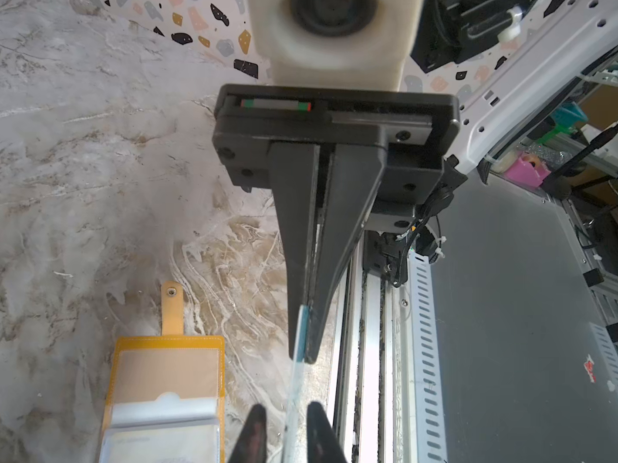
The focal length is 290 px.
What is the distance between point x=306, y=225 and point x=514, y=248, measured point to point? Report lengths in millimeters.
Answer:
641 millimeters
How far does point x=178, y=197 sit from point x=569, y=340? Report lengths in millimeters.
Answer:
668 millimeters
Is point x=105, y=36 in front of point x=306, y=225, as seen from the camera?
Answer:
no
